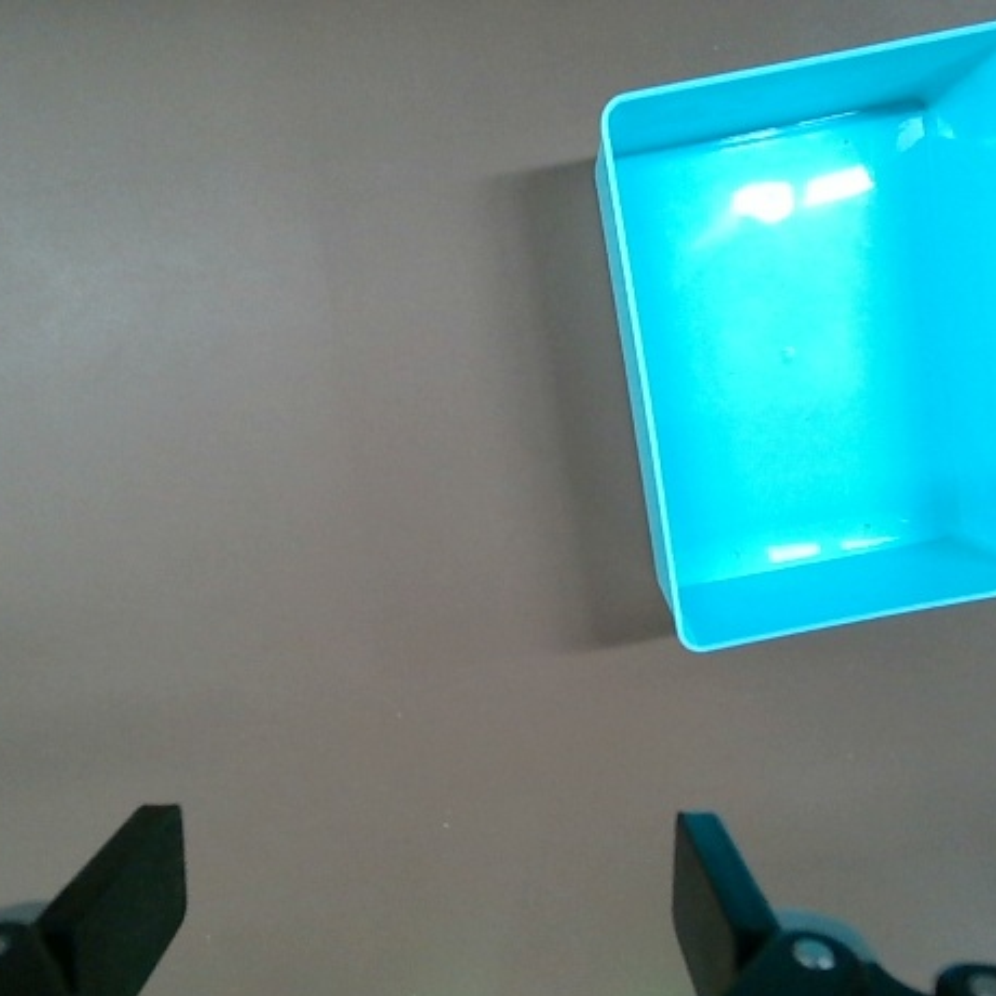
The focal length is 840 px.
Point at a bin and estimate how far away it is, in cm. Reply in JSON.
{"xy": [834, 328], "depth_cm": 57.7}
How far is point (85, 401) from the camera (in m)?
0.58
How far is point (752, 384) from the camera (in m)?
0.58
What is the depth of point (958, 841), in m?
0.66
